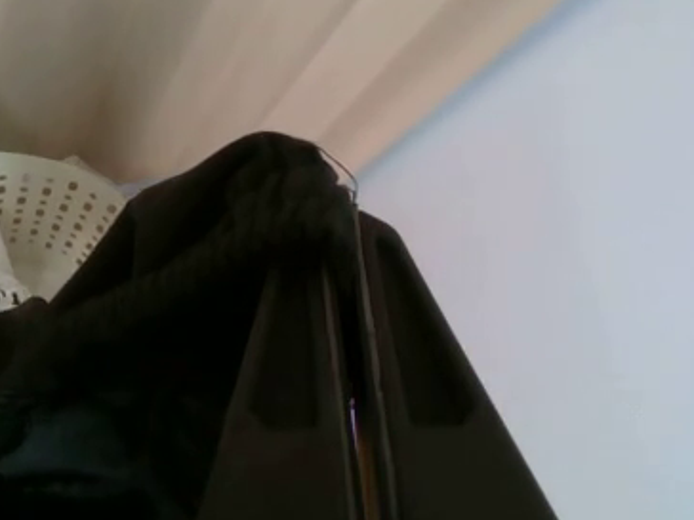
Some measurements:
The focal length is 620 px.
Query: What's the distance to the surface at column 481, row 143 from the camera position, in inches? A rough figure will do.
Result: Roughly 38 in.
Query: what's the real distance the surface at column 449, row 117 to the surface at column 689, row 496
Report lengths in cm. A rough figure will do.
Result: 65 cm
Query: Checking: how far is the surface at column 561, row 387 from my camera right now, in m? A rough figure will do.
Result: Estimated at 0.74 m.
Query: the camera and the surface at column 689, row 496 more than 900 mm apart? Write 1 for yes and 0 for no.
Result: 0
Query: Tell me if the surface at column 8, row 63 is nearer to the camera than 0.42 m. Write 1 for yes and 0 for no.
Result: 0
